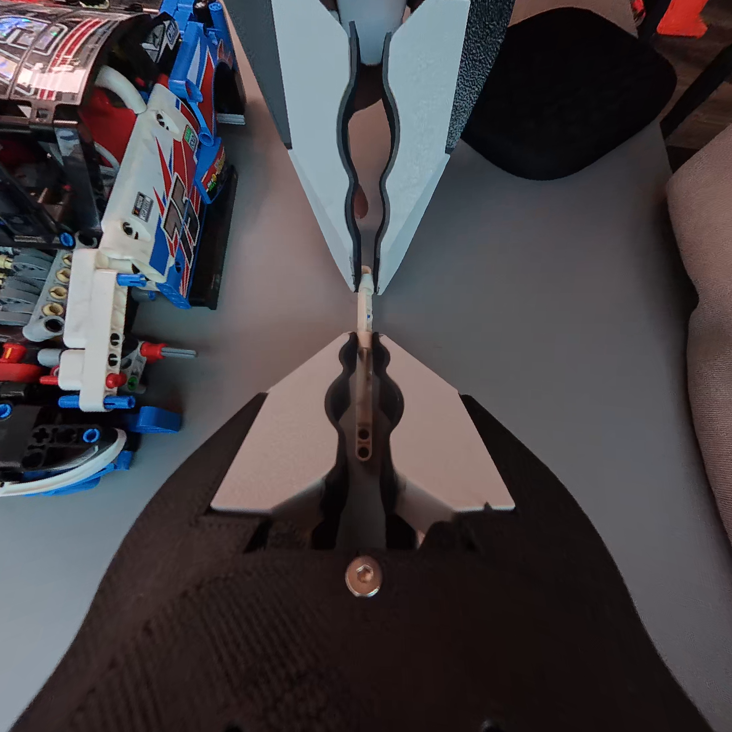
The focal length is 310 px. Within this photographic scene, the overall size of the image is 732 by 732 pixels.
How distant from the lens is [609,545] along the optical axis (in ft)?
0.456

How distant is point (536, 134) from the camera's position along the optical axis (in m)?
0.199

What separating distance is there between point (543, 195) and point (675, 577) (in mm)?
222

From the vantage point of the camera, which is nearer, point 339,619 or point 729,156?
point 339,619

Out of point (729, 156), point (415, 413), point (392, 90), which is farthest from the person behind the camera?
point (729, 156)

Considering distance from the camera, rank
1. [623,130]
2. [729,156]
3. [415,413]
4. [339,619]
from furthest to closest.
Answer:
[623,130]
[729,156]
[415,413]
[339,619]

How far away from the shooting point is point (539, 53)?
226 millimetres

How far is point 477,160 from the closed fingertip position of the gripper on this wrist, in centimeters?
16.3

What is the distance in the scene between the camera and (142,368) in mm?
138

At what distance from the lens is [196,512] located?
63mm

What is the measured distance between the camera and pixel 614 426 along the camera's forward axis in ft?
0.519

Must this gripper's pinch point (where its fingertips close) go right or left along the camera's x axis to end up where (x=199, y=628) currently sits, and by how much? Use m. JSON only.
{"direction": "left", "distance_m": 0.024}

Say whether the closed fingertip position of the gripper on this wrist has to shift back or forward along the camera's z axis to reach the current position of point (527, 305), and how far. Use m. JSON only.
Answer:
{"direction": "forward", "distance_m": 0.026}

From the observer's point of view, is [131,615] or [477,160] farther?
[477,160]

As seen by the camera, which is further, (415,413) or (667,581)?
(667,581)

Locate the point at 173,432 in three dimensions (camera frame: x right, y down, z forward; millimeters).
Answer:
(-89, 31, 142)

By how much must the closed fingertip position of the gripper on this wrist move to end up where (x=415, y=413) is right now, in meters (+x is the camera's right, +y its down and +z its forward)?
(0.014, 0.028, -0.064)

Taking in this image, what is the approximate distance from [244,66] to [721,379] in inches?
14.24

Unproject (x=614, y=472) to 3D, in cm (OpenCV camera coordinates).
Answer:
(12.1, 5.2, 15.0)

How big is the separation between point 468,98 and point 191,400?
16.9cm

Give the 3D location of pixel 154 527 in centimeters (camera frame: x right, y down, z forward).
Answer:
(-4.2, 3.2, 6.0)

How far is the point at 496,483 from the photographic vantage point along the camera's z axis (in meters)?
0.070

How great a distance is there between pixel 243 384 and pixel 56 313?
7.5cm

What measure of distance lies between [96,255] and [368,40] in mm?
136

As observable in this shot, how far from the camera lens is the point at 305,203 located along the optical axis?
0.192 meters

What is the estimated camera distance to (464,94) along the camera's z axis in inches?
4.30

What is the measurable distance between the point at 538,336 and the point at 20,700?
265mm
